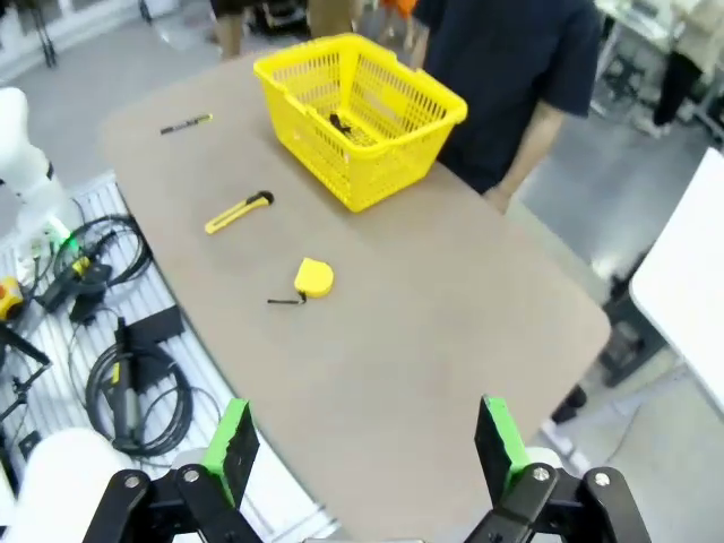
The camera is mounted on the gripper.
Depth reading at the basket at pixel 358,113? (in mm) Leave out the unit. 891
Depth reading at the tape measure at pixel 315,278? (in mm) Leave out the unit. 654
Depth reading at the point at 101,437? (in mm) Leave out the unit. 290
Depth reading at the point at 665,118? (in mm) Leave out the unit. 2614
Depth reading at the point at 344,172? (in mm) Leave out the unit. 669
